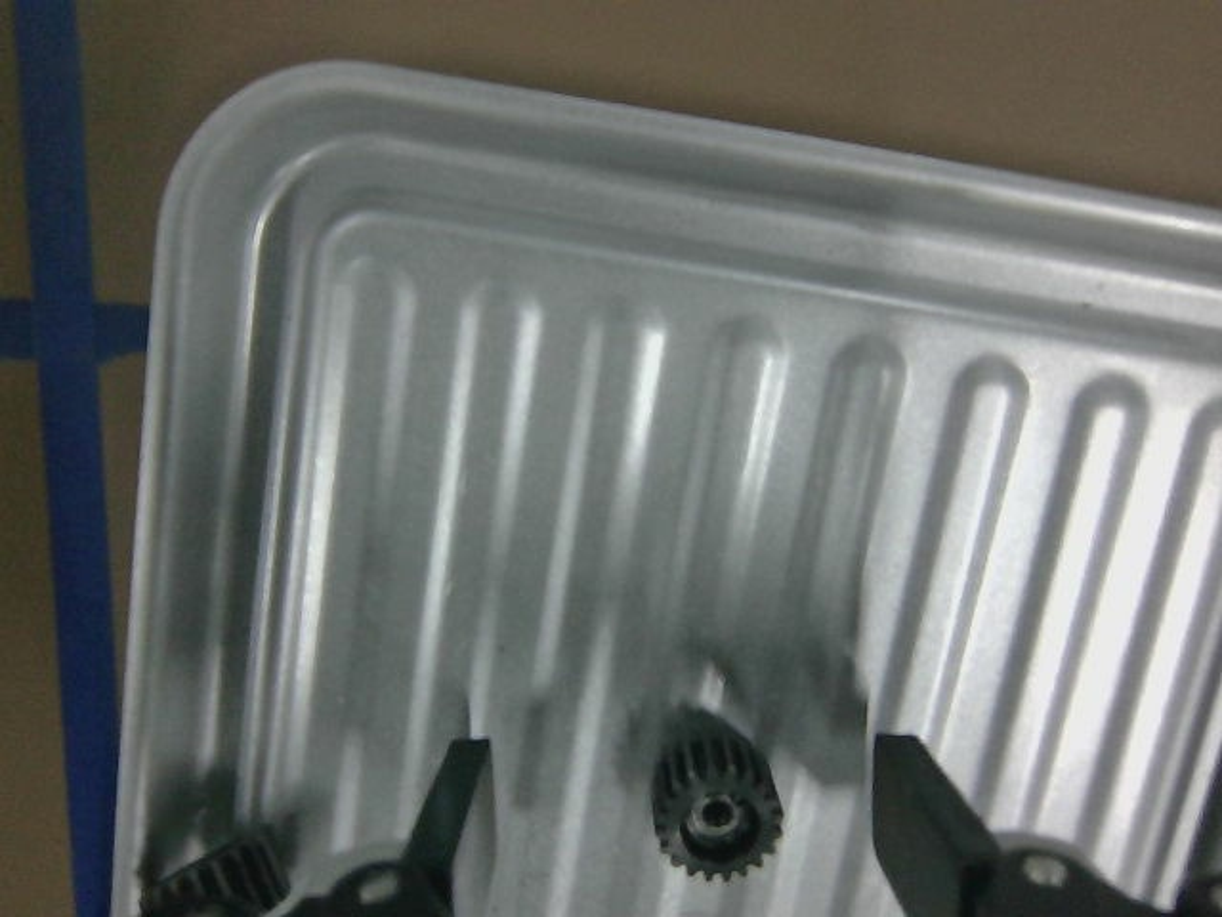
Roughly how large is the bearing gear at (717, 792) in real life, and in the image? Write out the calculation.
Physical size ≈ 2.5 cm
Opposite edges: (717, 719), (717, 875)
Size in the image = 875 - 719 = 156 px
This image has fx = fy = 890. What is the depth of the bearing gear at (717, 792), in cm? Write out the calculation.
Depth = focal length * physical size / size in the image = 890 * 2.5 / 156 = 14.3 cm
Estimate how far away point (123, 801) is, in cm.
14.8
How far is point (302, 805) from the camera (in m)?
0.159
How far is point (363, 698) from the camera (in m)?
0.156
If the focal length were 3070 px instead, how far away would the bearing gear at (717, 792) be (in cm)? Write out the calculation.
Depth = focal length * physical size / size in the image = 3070 * 2.5 / 156 = 49.2 cm
